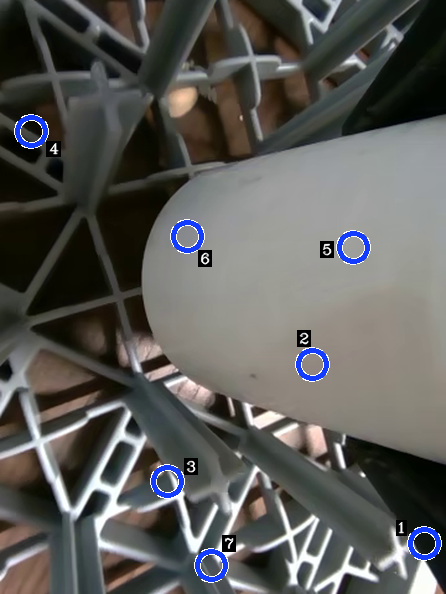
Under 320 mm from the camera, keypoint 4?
yes
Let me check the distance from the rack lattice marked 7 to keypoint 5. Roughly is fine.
148 mm
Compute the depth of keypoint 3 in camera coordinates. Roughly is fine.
155 mm
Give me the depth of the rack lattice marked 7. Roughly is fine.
158 mm
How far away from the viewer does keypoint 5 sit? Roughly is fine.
65 mm
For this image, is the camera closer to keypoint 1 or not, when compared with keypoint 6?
yes
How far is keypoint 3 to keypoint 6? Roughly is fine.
106 mm
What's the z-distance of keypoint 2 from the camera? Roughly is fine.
72 mm
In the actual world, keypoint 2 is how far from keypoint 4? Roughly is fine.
129 mm
